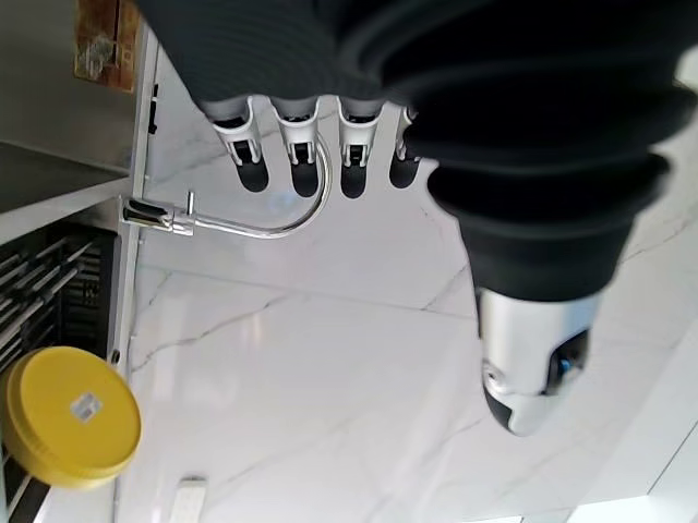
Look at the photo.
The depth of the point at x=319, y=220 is 717 mm.
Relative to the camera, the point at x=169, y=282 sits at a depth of 670 mm.
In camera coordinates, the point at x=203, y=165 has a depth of 628 mm.
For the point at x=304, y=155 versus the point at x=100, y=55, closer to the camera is the point at x=304, y=155.
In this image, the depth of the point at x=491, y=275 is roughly 81 mm.
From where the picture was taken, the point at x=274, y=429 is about 835 mm away.
